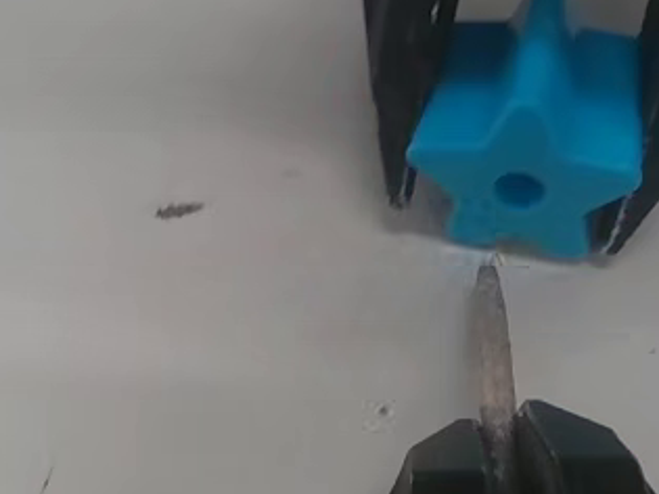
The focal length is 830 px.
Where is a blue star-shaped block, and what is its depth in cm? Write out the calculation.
Pixel: (528, 137)
Endpoints: (441, 82), (640, 158)
Span in the image = √((640 − 441)² + (158 − 82)²) = 213 px
Actual span ≈ 2.9 cm
Distance = focal length × actual span / span in the image = 830 × 2.9 / 213 = 11.3 cm
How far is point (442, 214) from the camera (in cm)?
13.0
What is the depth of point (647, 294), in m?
0.126
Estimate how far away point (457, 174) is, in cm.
11.2
